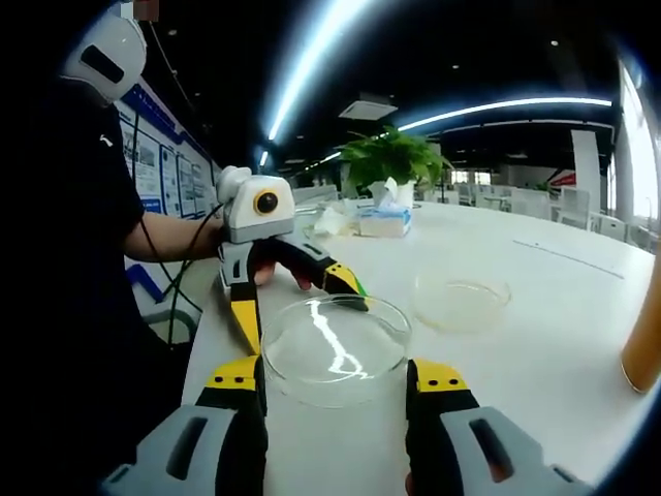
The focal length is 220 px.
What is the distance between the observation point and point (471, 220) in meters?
0.621

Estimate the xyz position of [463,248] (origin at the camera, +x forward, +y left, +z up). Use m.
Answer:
(0.351, -0.219, 0.013)

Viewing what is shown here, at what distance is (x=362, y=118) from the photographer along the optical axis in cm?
410.8

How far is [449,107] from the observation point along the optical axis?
10.819 feet

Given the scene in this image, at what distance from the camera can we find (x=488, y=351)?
4.75 inches

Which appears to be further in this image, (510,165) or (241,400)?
(510,165)

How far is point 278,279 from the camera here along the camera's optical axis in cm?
29.1

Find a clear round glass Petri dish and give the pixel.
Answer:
(336, 346)

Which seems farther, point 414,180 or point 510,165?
point 510,165

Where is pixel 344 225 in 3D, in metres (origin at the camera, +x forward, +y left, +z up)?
(0.525, -0.008, 0.072)

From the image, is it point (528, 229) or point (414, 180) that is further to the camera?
point (414, 180)

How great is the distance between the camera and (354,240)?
465 mm

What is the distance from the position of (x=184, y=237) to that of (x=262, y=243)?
16.5 cm

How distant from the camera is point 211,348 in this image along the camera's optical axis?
0.482 feet

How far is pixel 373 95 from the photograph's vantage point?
10.530 ft

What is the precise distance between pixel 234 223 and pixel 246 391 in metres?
0.176

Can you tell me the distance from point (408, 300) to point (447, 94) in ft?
14.291

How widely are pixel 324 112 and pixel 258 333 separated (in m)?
4.910
